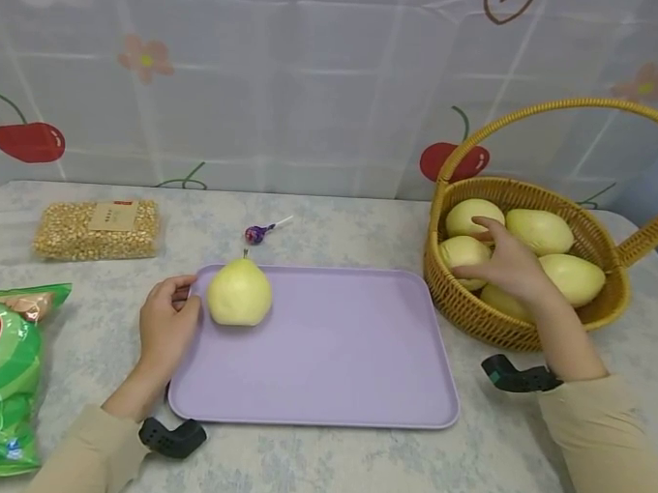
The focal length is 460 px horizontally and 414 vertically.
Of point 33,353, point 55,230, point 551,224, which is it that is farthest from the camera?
point 551,224

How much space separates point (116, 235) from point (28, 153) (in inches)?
9.08

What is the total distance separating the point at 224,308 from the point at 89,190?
35.8 cm

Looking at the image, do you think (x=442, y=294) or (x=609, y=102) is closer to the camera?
(x=609, y=102)

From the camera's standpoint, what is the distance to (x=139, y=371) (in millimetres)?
451

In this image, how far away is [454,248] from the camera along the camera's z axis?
1.907 ft

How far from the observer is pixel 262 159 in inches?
27.00

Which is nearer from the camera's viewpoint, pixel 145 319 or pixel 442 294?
pixel 145 319

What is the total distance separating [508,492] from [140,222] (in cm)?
52.5

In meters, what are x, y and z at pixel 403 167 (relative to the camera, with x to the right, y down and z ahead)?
(0.108, -0.133, 0.695)

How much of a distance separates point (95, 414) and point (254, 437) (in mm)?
154

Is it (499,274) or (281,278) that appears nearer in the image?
(499,274)

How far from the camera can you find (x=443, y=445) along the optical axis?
49.2 centimetres

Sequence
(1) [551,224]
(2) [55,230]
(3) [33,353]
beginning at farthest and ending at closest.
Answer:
(1) [551,224] > (2) [55,230] > (3) [33,353]

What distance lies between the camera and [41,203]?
649mm

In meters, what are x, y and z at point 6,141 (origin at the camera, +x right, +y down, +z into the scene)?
(-0.472, -0.170, 0.616)

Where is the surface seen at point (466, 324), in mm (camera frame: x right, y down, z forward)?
(157, 100, 570)

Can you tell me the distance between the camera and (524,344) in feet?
1.78

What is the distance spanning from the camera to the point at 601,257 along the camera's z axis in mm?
616

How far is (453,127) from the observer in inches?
25.13

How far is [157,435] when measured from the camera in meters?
0.42

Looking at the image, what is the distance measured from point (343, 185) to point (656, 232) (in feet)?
1.29

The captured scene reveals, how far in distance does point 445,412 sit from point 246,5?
20.88 inches
